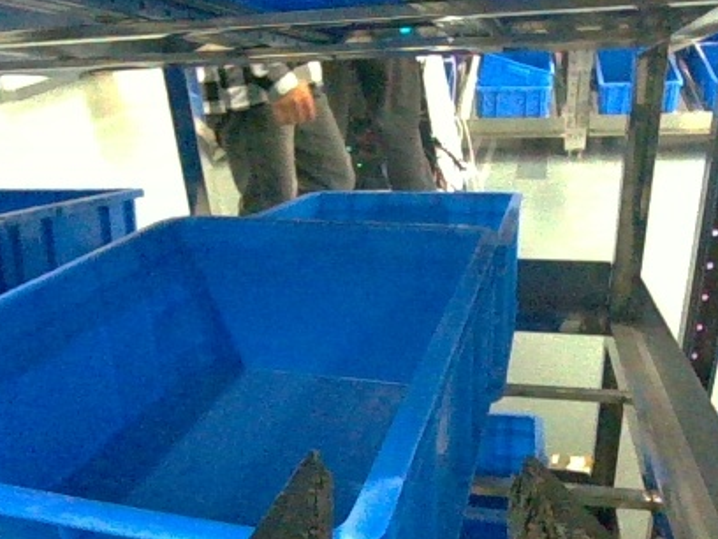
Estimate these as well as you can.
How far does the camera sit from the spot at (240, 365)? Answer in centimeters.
About 73 cm
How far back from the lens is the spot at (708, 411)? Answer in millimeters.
About 680 mm
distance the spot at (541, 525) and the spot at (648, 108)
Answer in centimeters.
About 94 cm
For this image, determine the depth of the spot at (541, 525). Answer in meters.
About 0.09 m
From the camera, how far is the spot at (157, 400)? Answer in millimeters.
About 668 mm
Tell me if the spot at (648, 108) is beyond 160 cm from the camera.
No
